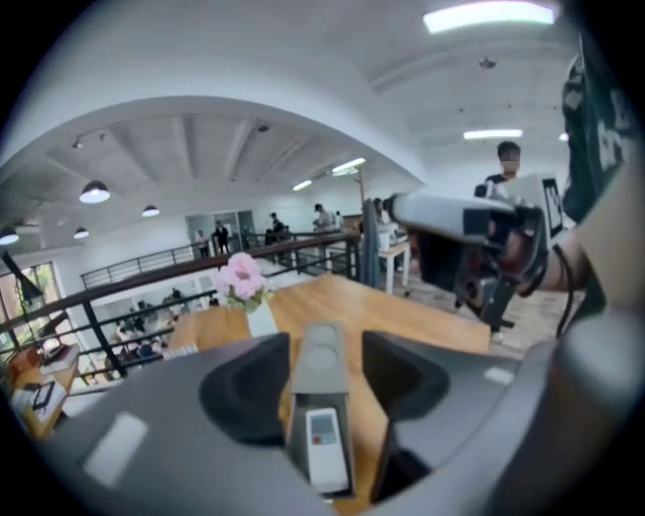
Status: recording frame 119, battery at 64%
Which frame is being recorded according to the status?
The status says frame 119 is being recorded.
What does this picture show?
It shows a gripper's view over a wooden table with pink flowers on it, in a bright, open indoor space with railings and people in the background.
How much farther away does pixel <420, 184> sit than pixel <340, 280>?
About 8.4 feet.
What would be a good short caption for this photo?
Gripper view in a busy loft-style workspace
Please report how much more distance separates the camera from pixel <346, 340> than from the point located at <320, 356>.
About 0.4 feet.
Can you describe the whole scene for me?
A wide fisheye view looks past dark gripper jaws toward a wooden table where pink flowers stand beside a dark railing. Several people are in the background of a white-walled room with hanging lamps and ceiling lights. On the right, someone's arm reaches in with a grey and black handheld device.
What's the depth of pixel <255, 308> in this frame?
About 1.2 feet.
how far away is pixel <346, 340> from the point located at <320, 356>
About 0.5 feet.
